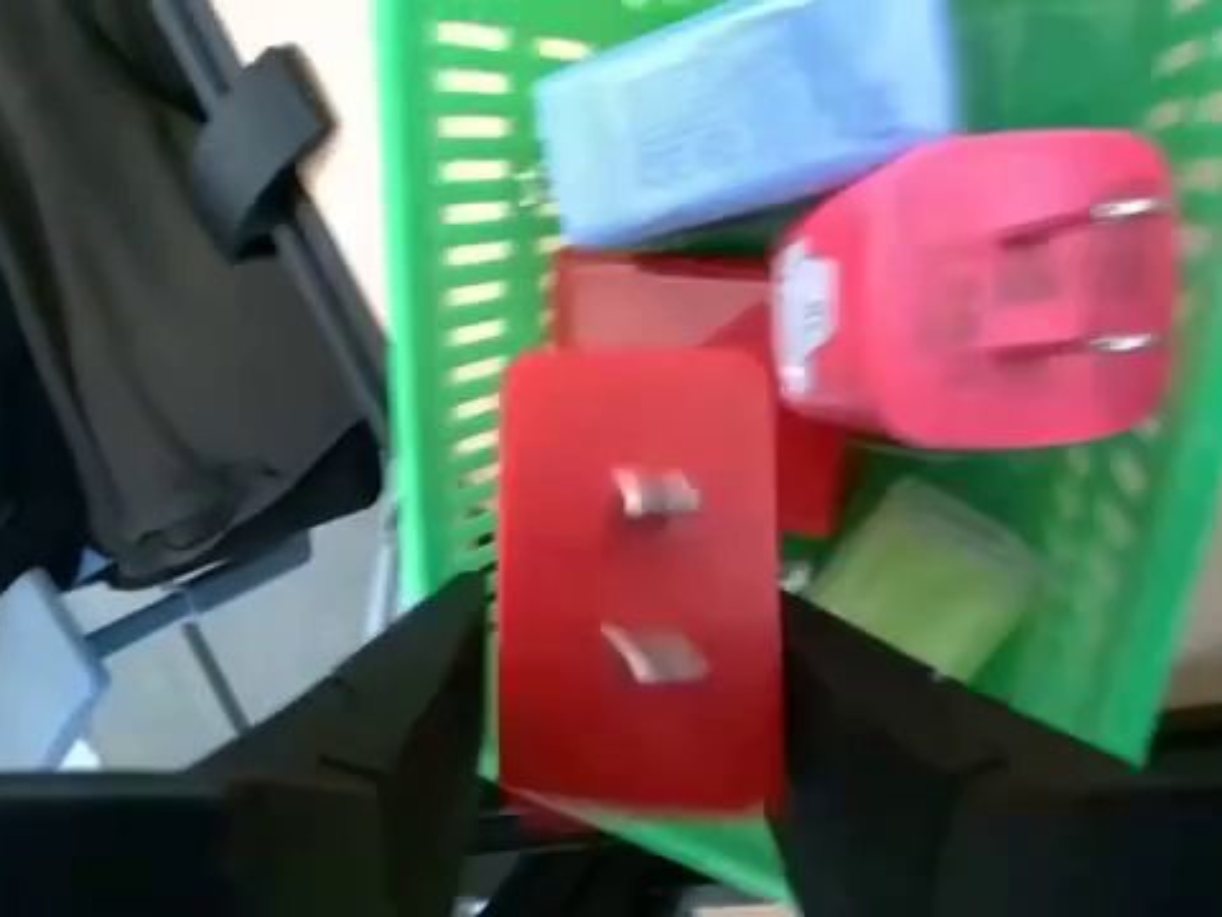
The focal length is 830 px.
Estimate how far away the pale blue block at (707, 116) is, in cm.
11.3
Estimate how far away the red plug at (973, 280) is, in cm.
9.1
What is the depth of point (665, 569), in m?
0.083
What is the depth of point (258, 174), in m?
0.219
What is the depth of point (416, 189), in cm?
12.7
